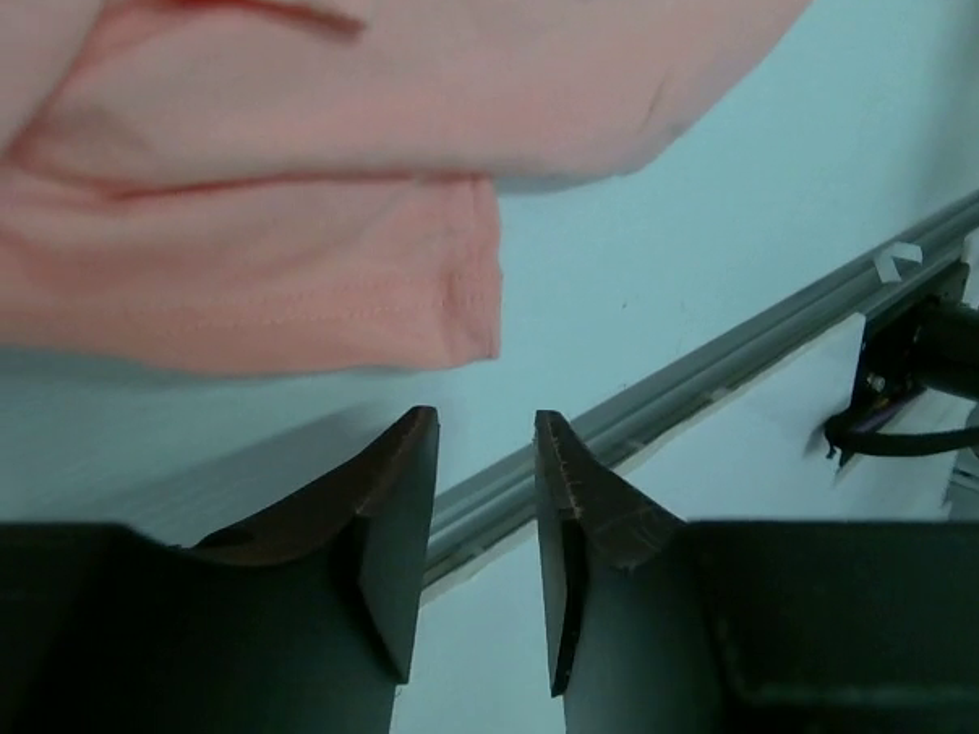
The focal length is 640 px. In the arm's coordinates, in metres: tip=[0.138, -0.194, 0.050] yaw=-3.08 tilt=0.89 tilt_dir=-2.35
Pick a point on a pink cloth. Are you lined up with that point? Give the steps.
Pink cloth: pixel (253, 146)
Where the gripper would land if lowered straight down: (392, 377)
Gap right in the image ≈ -0.032 m
Gap up in the image ≈ 0.062 m
Image right, in the arm's axes = (cos(yaw), sin(yaw)) = (cos(-3.08), sin(-3.08)) = (-0.998, -0.062)
Image up, in the arm's axes = (-sin(yaw), cos(yaw)) = (0.062, -0.998)
Move = gap right × image right + gap up × image up = -0.032 × (-0.998, -0.062) + 0.062 × (0.062, -0.998) = (0.036, -0.060) m
Target = tip + move = (0.138, -0.194) + (0.036, -0.060) = (0.174, -0.254) m
Length of the move = √(0.036² + (-0.060)²) = 0.070 m
Lined up (within 0.02 m)? 0.070 ≥ 0.02, so no
